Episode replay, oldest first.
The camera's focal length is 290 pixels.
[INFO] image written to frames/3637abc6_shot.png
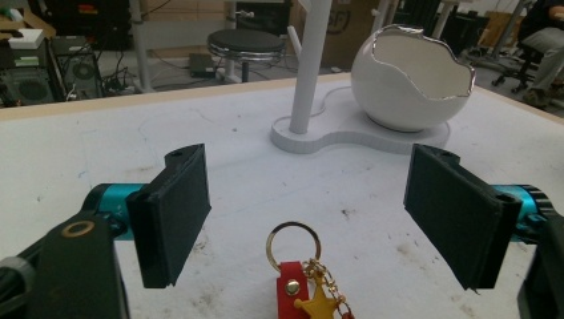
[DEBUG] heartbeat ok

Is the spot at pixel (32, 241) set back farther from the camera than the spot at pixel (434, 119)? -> Nope.
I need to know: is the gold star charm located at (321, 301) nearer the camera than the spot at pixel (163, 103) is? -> Yep.
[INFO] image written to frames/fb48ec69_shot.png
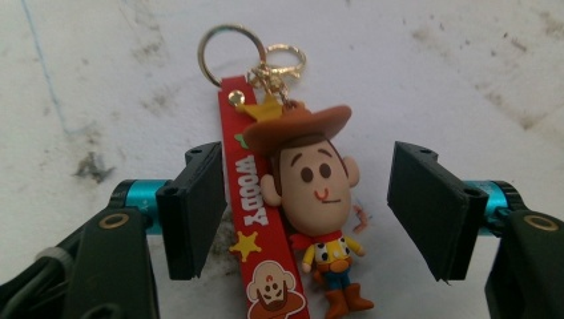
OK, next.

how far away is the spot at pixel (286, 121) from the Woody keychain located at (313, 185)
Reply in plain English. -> Somewhere around 2.2 centimetres.
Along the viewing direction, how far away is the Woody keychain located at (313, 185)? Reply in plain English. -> About 9.3 centimetres from the camera.
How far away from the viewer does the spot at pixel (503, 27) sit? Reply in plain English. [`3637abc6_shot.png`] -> That's 334.0 centimetres.
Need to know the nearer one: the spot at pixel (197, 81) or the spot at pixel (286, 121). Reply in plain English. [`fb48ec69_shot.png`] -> It's the spot at pixel (286, 121).
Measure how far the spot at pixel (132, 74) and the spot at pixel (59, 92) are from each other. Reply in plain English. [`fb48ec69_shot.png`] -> About 3.7 centimetres, straight-line.
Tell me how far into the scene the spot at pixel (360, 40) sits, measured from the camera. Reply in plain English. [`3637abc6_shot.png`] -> Depth: 269.5 centimetres.
